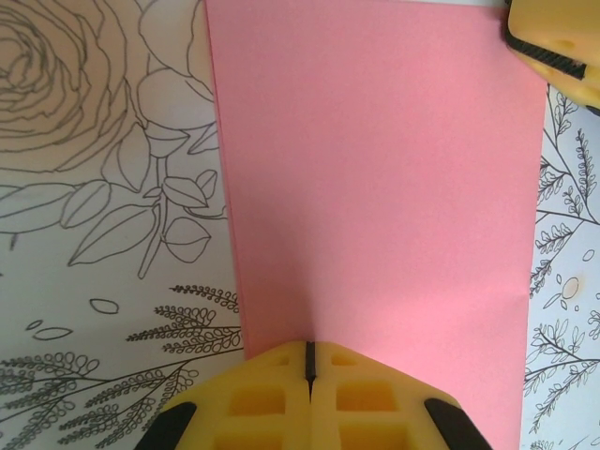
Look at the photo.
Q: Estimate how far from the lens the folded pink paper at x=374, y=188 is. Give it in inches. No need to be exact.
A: It's roughly 4 inches from the lens.
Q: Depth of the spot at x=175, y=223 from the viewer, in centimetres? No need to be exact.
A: Maybe 7 centimetres.
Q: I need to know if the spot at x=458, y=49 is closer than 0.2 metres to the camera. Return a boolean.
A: true
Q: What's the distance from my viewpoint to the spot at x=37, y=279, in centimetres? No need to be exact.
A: The spot at x=37, y=279 sits about 7 centimetres away.
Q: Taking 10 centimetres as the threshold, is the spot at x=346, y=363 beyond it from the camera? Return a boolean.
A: false
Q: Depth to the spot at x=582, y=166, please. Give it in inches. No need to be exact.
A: The depth is 5 inches.
